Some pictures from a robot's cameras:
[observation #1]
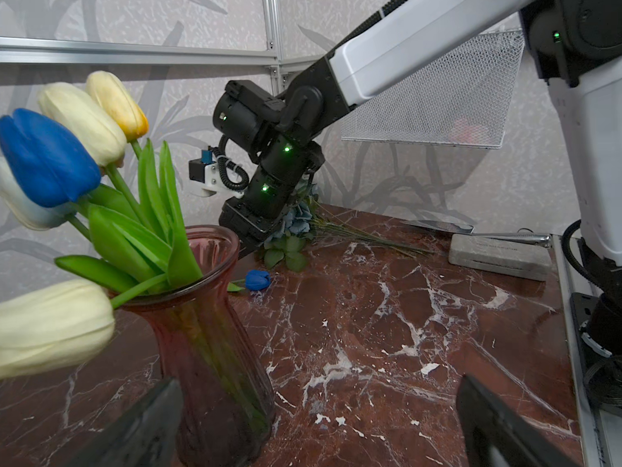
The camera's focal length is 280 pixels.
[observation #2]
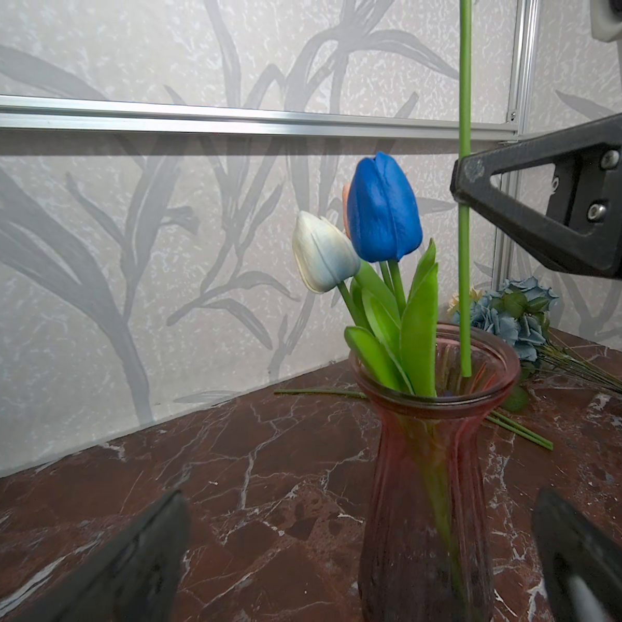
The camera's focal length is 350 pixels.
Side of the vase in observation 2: right.
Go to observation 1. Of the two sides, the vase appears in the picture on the left.
